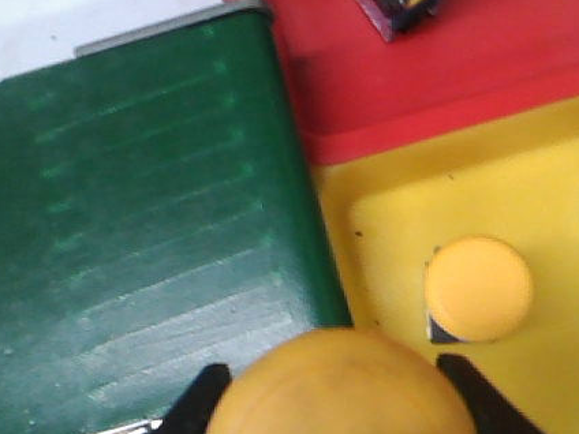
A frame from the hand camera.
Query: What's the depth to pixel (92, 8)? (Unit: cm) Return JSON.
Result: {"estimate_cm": 37.1}
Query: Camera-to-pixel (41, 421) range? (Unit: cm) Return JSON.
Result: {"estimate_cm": 25.4}
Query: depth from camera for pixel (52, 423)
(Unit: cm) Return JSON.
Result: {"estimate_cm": 25.4}
